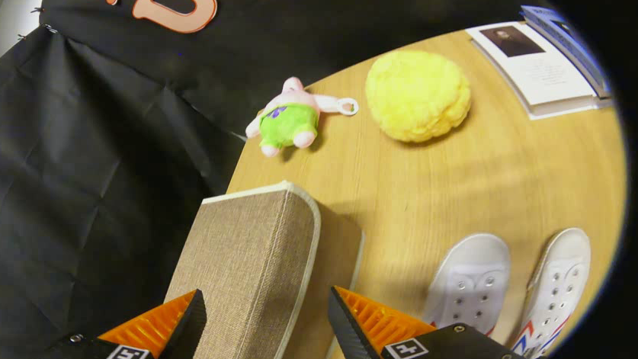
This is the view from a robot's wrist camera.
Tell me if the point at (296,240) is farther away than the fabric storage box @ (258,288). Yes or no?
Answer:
Yes
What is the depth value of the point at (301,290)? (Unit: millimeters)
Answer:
Approximately 235 mm
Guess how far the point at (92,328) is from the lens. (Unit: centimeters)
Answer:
Approximately 48.3 cm
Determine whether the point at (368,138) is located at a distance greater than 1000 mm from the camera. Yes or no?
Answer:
No
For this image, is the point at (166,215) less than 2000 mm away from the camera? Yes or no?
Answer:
Yes
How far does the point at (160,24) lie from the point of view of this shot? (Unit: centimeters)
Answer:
Approximately 63.0 cm
